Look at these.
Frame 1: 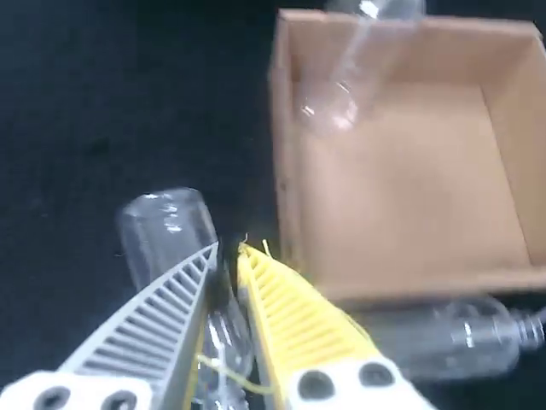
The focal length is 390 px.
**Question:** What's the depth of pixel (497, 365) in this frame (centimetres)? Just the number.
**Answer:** 20.7

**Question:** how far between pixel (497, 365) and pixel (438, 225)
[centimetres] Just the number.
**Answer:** 8.3

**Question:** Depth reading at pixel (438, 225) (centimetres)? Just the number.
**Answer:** 24.5

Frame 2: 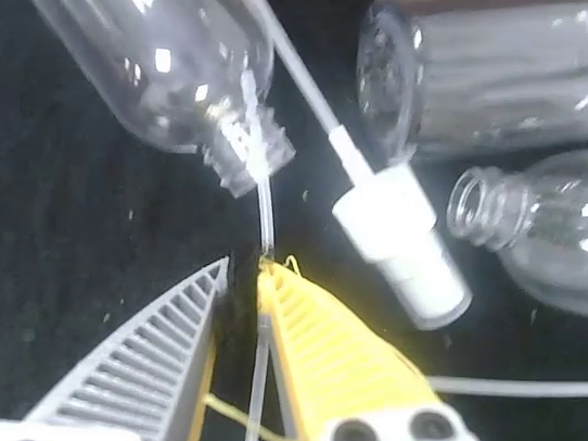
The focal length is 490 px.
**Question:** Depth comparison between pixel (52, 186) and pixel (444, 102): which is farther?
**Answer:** pixel (52, 186)

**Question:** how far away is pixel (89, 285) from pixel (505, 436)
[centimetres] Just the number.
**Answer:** 12.8

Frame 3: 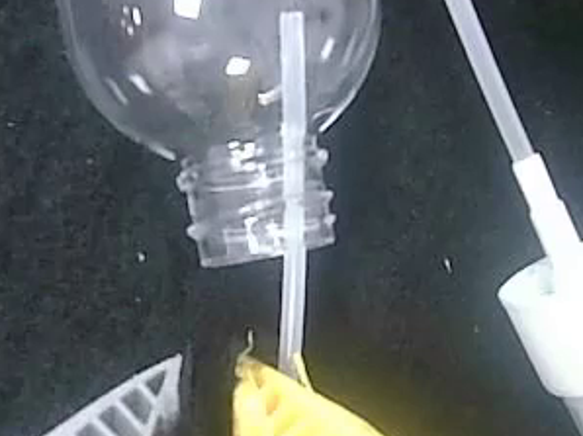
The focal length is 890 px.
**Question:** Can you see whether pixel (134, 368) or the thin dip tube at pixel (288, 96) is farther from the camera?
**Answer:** pixel (134, 368)

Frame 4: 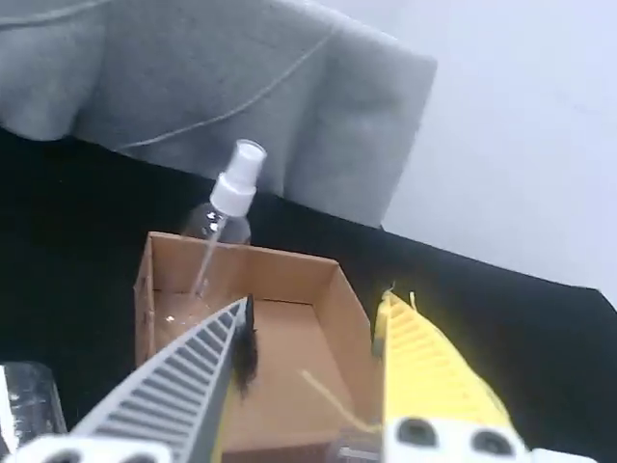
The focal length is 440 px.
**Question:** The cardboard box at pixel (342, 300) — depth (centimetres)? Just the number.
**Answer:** 36.2

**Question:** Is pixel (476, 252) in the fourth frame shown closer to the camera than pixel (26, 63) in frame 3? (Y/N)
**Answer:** N

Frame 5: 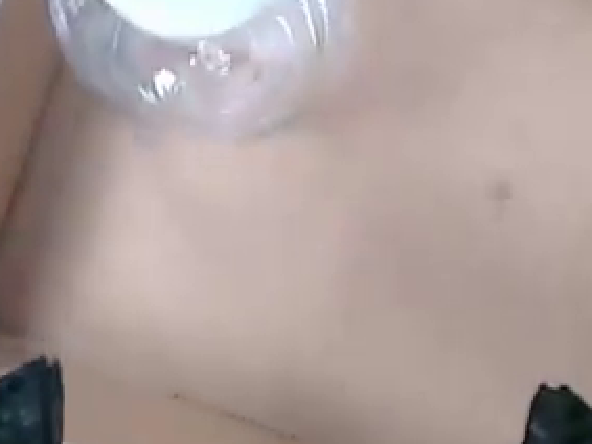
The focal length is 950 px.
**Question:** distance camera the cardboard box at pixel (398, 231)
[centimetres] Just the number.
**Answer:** 21.7

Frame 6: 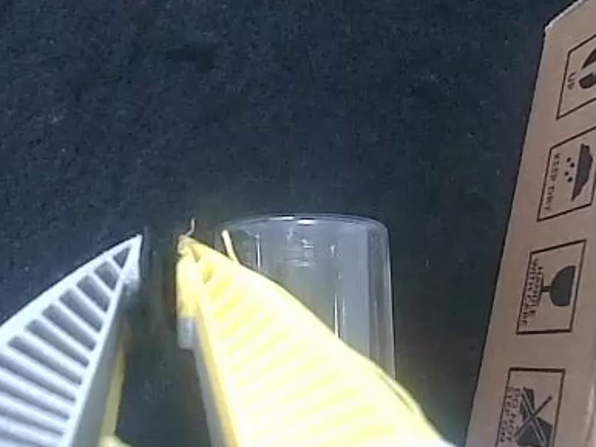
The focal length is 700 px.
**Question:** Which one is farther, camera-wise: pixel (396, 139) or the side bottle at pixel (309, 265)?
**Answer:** pixel (396, 139)

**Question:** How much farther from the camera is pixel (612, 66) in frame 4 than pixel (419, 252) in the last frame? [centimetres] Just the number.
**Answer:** 41.7

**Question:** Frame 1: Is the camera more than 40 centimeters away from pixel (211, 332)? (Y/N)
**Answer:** N

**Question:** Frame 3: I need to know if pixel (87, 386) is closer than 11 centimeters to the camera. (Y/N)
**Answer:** N

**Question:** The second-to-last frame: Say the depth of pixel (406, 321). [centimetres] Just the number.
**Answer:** 21.8

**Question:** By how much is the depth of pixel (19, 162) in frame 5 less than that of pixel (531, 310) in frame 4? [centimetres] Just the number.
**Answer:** 35.9

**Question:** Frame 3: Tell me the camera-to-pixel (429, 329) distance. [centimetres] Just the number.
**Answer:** 14.8

